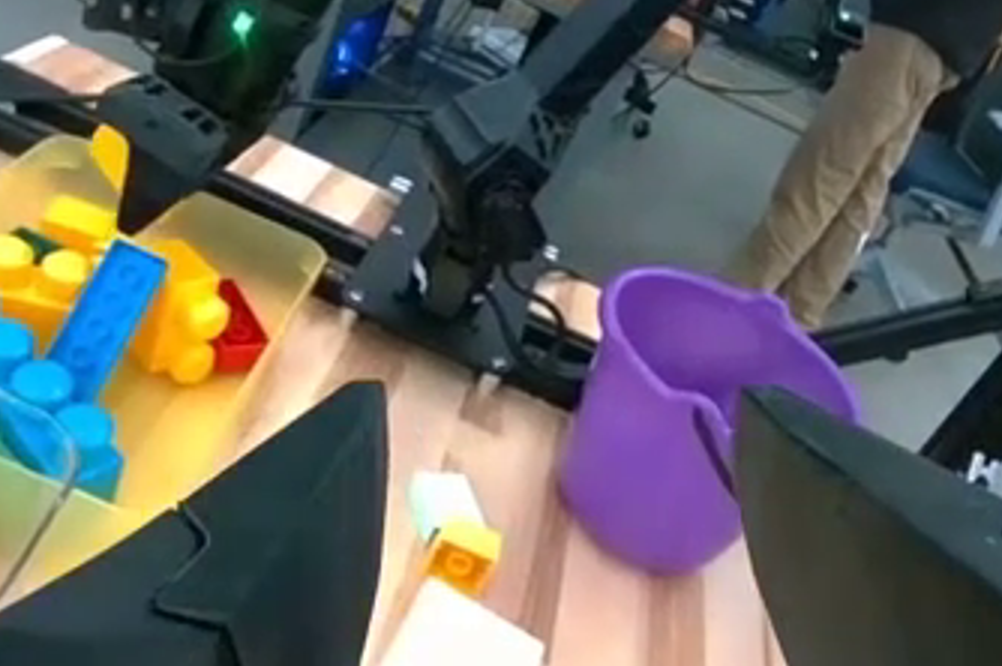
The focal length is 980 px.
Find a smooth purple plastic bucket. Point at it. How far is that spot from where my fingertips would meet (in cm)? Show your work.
Where the fingertips would meet: at (573, 431), depth ≈ 11.0 cm
Smooth purple plastic bucket: at (706, 340), depth ≈ 62.8 cm
Ahead = object depth − fingertip depth = 62.8 − 11.0 = 51.8 cm
Right of the fingertips ≈ 13.4 cm
Down from the fingertips ≈ 3.2 cm
Straight-line distance = √(ahead² + right² + down²) = √(51.8² + 13.4² + 3.2²) = 53.6 cm
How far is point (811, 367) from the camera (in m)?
0.594
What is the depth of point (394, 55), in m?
2.882
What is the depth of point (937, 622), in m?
0.067
